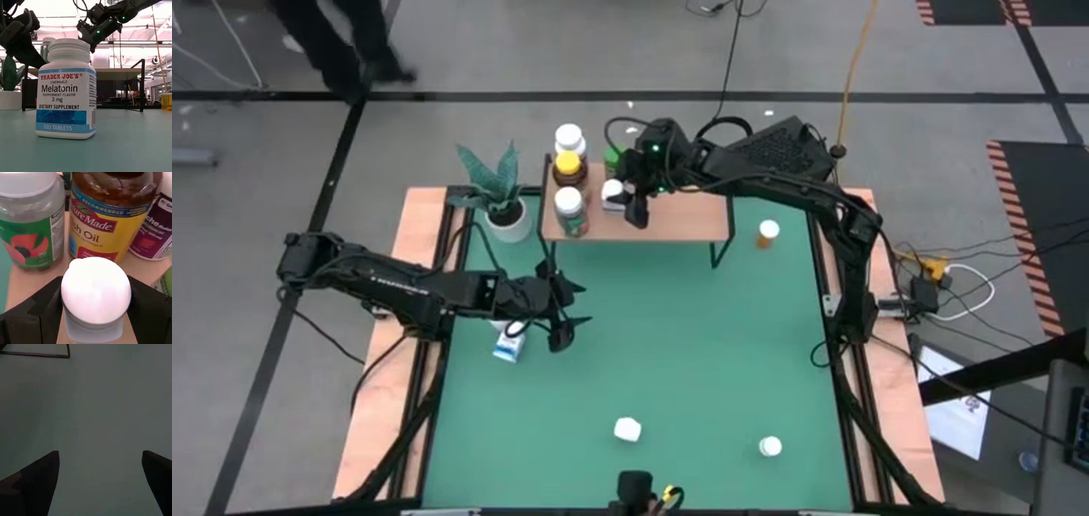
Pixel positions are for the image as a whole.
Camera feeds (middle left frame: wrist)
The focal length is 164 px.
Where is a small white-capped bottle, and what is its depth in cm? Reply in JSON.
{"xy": [96, 291], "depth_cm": 8.6}
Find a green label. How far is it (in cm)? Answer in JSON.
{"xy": [29, 240], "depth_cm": 13.3}
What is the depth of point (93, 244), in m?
0.150
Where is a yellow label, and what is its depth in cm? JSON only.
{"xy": [113, 208], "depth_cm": 11.5}
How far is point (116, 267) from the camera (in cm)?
9.5
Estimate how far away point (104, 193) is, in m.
0.111
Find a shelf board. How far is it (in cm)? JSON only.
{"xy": [32, 283], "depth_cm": 17.4}
